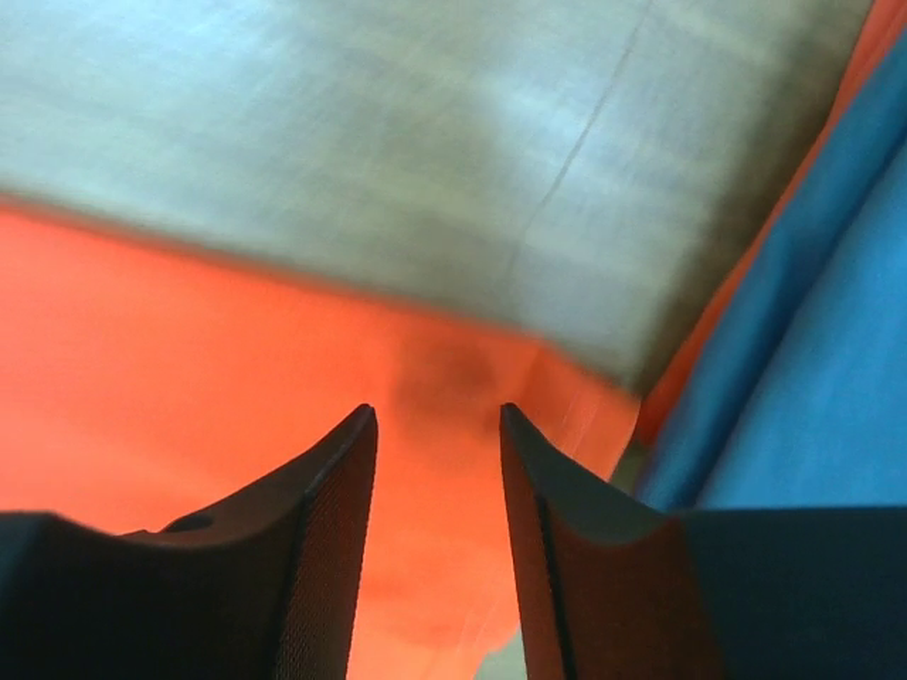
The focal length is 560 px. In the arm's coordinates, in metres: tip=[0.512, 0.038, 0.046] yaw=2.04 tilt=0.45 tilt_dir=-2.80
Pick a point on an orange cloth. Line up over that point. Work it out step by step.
Orange cloth: pixel (165, 374)
Where the gripper would land: (435, 389)
Offset right in the image: about -0.077 m
Offset up in the image: about 0.007 m
Image right, in the arm's axes = (cos(yaw), sin(yaw)) = (cos(2.04), sin(2.04)) = (-0.452, 0.892)
Image up, in the arm's axes = (-sin(yaw), cos(yaw)) = (-0.892, -0.452)
Move = offset right * image right + offset up * image up = -0.077 * (-0.452, 0.892) + 0.007 * (-0.892, -0.452) = (0.029, -0.072) m
New position = tip + move = (0.512, 0.038) + (0.029, -0.072) = (0.541, -0.034) m
Distance to move = sqrt(0.029^2 + (-0.072)^2) = 0.078 m
Lined up already (within 0.02 m)? 0.078 >= 0.02, so no
